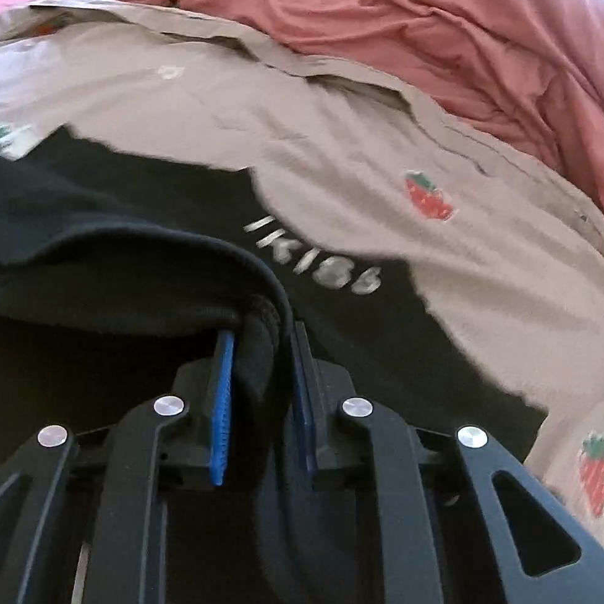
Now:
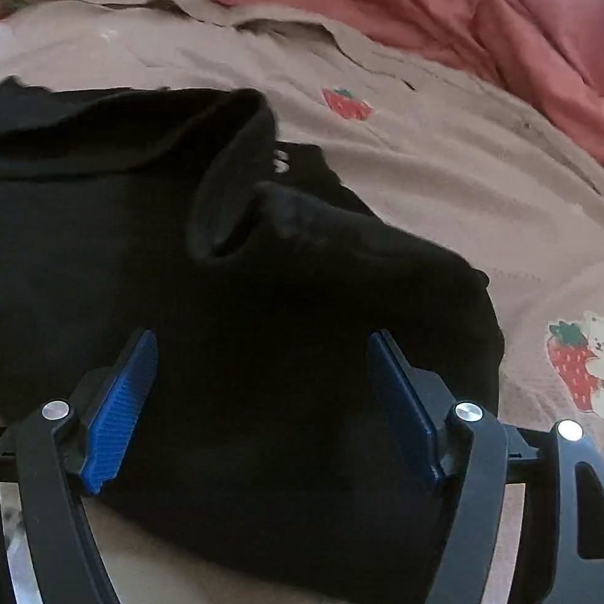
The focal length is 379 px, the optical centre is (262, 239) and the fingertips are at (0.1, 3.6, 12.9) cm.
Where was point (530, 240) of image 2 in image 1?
[579, 353]
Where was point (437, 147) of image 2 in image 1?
[509, 252]
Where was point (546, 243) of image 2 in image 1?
[591, 354]
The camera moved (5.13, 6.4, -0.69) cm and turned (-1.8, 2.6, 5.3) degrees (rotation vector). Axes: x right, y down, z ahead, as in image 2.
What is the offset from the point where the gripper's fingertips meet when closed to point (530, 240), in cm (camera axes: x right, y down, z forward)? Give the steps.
In image 1: (579, 353)
Lens distortion: too large to triangulate
Depth ≈ 24.8 cm
Right of the camera ≈ 21.5 cm
Down from the camera ≈ 0.1 cm
Offset = (right, down, depth) − fingertips = (21.5, 0.1, 24.8) − (0.1, 3.6, 12.9) = (21.4, -3.5, 11.9) cm
If I closed now, would that point be between the fingertips? no
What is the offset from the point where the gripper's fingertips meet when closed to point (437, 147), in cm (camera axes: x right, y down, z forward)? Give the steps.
In image 1: (509, 252)
Lens distortion: too large to triangulate
Depth ≈ 30.4 cm
Right of the camera ≈ 15.5 cm
Down from the camera ≈ -8.2 cm
Offset = (right, down, depth) − fingertips = (15.5, -8.2, 30.4) − (0.1, 3.6, 12.9) = (15.4, -11.8, 17.5) cm
If I closed now, would that point be between the fingertips? no
